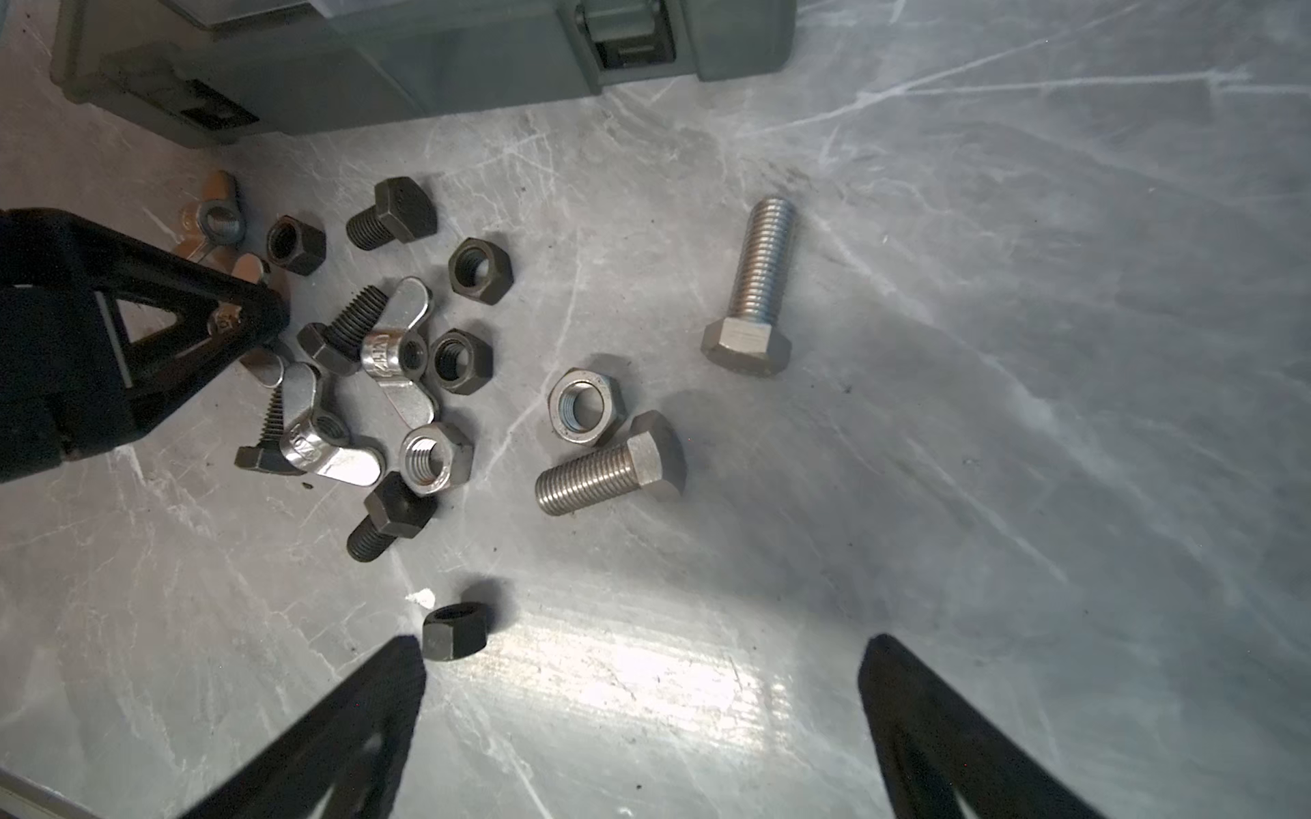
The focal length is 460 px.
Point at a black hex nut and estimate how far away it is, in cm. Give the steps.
Location: (455, 632)
Endpoints: (422, 631), (489, 631)
Span in pixels = 489 − 422 = 67 px
True span ≈ 2.2 cm
Depth = focal length × true span ÷ span in pixels = 460 × 2.2 ÷ 67 = 15.1 cm
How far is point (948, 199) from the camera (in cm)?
14.3
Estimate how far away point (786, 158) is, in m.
0.16
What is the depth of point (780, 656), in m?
0.14
